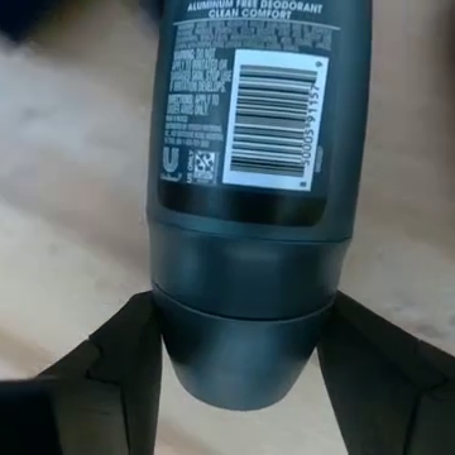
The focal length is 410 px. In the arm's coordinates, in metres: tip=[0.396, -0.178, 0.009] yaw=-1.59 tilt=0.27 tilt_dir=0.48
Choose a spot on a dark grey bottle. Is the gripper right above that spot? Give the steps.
Dark grey bottle: at (245, 190)
Going straight down, the gripper lands at: (240, 302)
Error right in the image ≈ 0.001 m
Error up in the image ≈ 0.030 m
Image right, in the arm's axes = (cos(yaw), sin(yaw)) = (cos(-1.59), sin(-1.59)) = (-0.019, -1.000)
Image up, in the arm's axes = (-sin(yaw), cos(yaw)) = (1.000, -0.019)
Move = error right * image right + error up * image up = 0.001 * (-0.019, -1.000) + 0.030 * (1.000, -0.019) = (0.030, -0.002) m
Goal = tip + move = (0.396, -0.178) + (0.030, -0.002) = (0.426, -0.180) m
Distance to move = sqrt(0.030^2 + (-0.002)^2) = 0.030 m
Lined up (within 0.02 m)? 0.030 >= 0.02, so no
